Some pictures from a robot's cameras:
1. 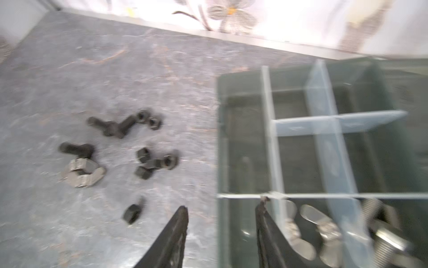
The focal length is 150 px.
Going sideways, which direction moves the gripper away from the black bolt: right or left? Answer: right
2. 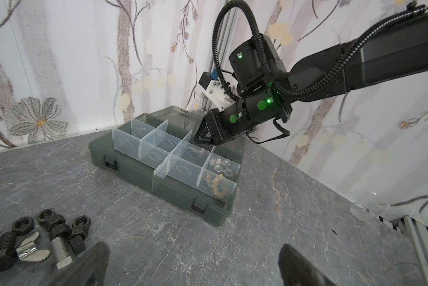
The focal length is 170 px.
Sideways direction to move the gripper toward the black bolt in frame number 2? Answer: left
